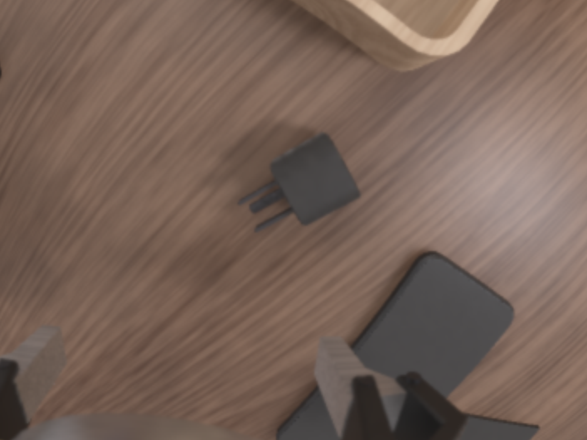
- Camera-to-pixel x=435, y=164 range, in mm?
- 160 millimeters, roughly.
- What's the range from the camera to the plug located at x=306, y=183, in mm?
- Its depth is about 131 millimeters.
- Find the distance between the phone located at x=412, y=335 and the plug located at x=306, y=183. Give it in mm.
- Approximately 100 millimeters.
